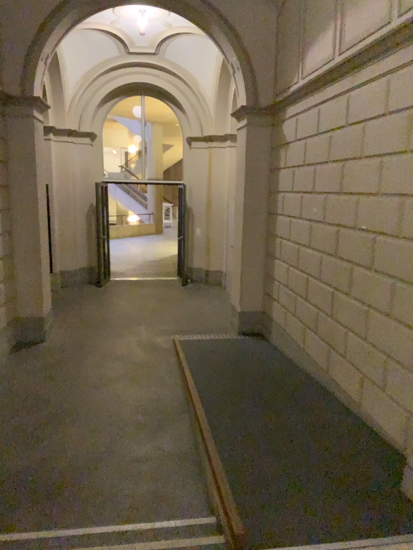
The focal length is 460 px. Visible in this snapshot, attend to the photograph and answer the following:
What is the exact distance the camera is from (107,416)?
411cm

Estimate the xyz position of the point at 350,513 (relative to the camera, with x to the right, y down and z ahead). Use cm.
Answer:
(76, 127, 239)

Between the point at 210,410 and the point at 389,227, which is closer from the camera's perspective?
the point at 389,227

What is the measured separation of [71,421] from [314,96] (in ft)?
12.6

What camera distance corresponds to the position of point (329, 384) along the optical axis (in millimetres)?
4281

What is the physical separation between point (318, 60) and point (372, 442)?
3547 mm

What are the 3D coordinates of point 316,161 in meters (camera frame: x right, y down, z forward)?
(1.10, -1.07, 4.57)

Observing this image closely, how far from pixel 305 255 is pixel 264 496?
2791 millimetres

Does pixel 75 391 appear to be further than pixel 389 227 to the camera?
Yes

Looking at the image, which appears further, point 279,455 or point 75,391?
point 75,391

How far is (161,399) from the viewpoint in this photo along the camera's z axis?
14.6 ft

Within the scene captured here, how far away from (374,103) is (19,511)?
146 inches

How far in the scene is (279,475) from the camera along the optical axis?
9.06 ft

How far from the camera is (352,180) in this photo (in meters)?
3.78

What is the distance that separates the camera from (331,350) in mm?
4211

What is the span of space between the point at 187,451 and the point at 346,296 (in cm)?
183

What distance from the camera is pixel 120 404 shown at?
4.36 m

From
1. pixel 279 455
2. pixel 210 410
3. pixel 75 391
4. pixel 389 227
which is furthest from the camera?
pixel 75 391

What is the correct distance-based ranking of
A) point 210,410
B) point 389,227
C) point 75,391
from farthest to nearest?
point 75,391 > point 210,410 > point 389,227

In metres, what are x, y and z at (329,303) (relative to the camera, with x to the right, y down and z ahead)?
(1.15, 0.32, 4.26)

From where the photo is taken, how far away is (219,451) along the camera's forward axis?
9.92 feet

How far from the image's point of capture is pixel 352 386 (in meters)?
3.77

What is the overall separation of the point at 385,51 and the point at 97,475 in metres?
3.65
